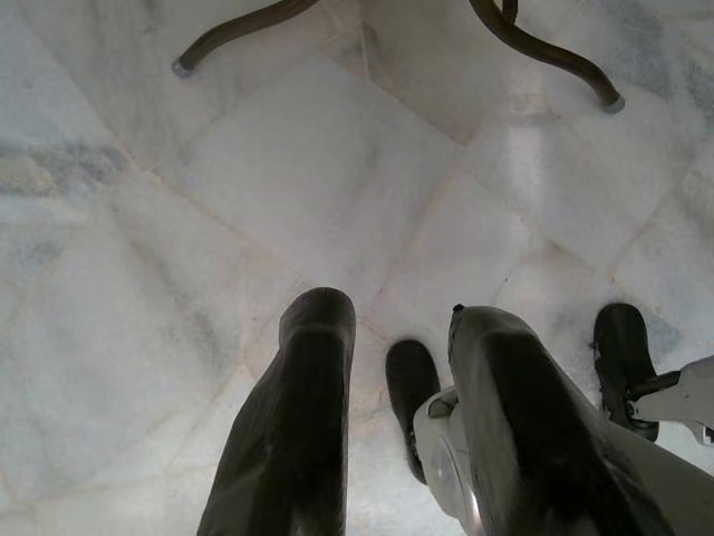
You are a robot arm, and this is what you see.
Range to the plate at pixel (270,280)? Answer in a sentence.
I can't answer that: there isn't a plate in the photo.
